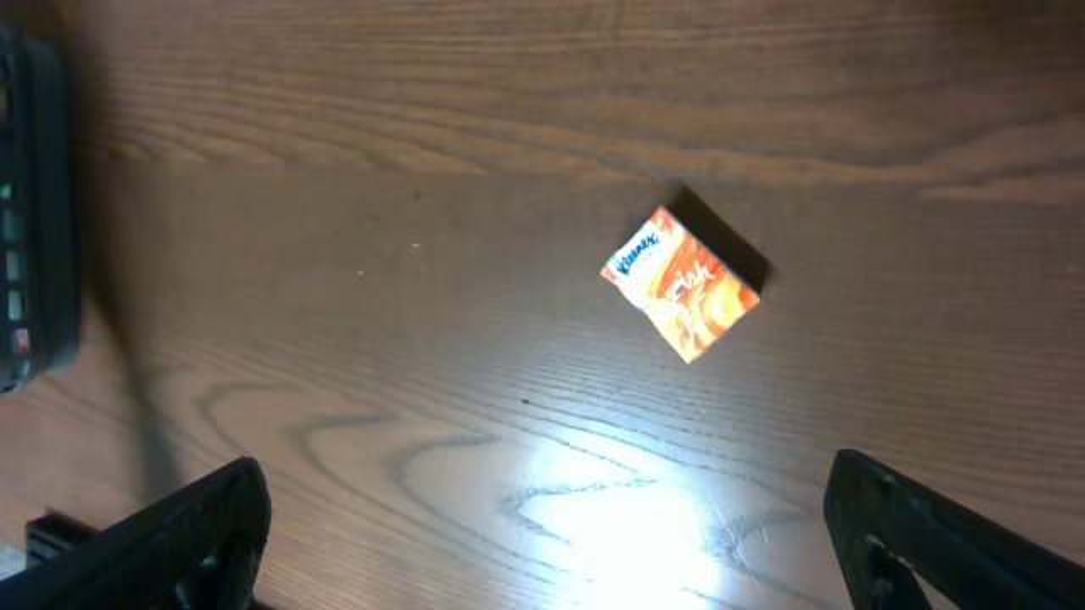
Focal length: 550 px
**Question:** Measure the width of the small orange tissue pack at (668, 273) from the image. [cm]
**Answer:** About 4.7 centimetres across.

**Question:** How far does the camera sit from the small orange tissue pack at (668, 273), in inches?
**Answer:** About 11.6 inches.

